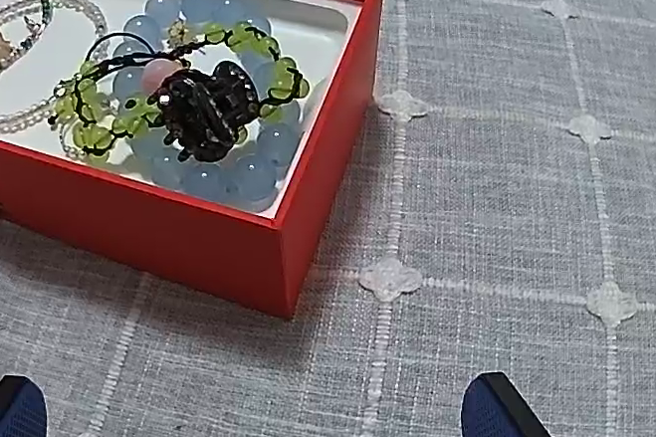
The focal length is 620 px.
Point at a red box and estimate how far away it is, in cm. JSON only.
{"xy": [239, 256], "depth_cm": 14.8}
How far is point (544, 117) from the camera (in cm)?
20.7
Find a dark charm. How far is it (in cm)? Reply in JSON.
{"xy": [205, 112], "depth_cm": 14.2}
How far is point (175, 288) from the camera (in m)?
0.185
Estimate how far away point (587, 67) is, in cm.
21.8
